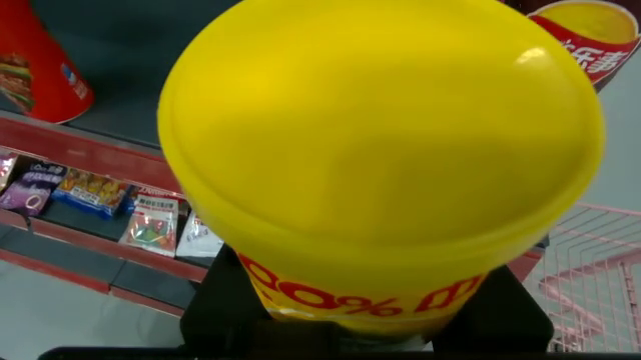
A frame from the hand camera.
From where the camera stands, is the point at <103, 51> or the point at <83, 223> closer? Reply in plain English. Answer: The point at <103, 51>.
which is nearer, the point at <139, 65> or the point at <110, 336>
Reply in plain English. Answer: The point at <139, 65> is closest.
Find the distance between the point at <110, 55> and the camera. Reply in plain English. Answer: Around 40.2 cm.
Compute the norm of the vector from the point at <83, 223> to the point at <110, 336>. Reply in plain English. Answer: Best guess: 52.0 cm.
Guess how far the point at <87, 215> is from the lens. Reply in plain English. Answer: That's 73.3 cm.
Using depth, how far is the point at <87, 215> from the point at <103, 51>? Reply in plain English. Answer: Straight line: 47.4 cm.
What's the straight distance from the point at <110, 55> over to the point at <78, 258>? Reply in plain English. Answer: 96.5 cm or so.
